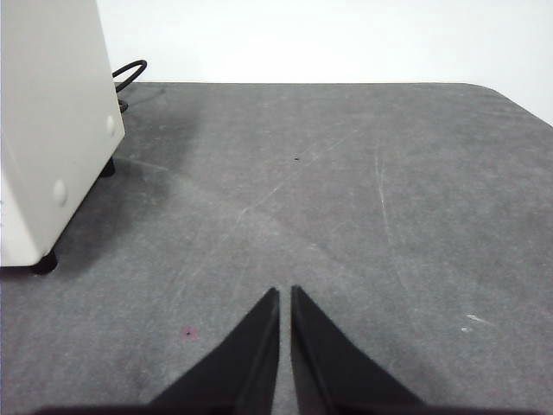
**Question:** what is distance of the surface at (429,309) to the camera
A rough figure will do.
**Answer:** Roughly 27 centimetres.

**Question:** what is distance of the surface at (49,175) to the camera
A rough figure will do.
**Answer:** Roughly 27 centimetres.

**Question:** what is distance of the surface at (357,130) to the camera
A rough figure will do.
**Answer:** Roughly 53 centimetres.

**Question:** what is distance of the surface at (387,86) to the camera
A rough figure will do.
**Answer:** Roughly 71 centimetres.

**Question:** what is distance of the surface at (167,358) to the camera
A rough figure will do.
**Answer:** Roughly 24 centimetres.

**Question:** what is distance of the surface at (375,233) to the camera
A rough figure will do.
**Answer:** Roughly 34 centimetres.

